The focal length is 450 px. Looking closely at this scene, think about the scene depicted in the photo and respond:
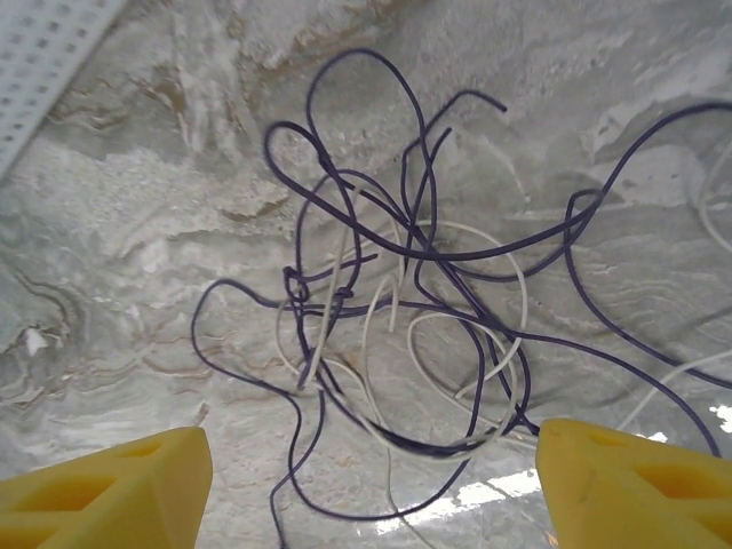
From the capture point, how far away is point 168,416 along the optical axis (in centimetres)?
25.2

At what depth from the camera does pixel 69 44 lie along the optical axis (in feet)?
0.74

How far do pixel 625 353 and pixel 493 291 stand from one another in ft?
0.16

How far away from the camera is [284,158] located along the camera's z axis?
0.20 meters

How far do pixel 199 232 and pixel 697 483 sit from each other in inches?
8.60

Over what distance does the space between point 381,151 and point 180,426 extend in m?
0.19

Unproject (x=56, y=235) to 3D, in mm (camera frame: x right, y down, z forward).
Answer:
(-196, -25, 279)

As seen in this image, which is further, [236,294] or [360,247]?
[236,294]

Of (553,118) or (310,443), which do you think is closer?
(553,118)

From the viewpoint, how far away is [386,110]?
182mm

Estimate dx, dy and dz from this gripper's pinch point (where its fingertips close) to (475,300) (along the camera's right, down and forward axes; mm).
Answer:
(40, -26, 78)

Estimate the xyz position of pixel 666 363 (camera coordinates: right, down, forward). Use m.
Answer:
(0.101, 0.030, 0.149)

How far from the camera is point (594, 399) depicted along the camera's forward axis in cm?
16.0

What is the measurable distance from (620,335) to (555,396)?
33mm

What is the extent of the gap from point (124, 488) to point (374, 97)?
0.532 feet

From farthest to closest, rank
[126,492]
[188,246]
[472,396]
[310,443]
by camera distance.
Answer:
[188,246]
[310,443]
[472,396]
[126,492]

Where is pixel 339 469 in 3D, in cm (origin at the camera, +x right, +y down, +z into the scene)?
(-1.3, 9.1, 20.8)

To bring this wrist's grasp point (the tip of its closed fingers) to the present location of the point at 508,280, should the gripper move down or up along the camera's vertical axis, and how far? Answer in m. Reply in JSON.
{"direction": "up", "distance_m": 0.033}

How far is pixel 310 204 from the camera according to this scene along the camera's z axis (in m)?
0.20

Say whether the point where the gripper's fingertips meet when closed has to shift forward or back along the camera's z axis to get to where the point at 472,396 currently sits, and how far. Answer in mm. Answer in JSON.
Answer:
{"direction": "forward", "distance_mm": 85}

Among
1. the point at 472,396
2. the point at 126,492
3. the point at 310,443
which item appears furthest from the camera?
the point at 310,443

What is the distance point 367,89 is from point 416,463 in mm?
159

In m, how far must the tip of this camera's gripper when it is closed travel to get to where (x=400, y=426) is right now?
0.10

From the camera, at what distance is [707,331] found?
14.4 centimetres

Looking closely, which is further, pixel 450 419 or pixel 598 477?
pixel 450 419

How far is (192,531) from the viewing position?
0.09m

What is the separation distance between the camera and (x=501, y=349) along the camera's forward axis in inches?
6.45
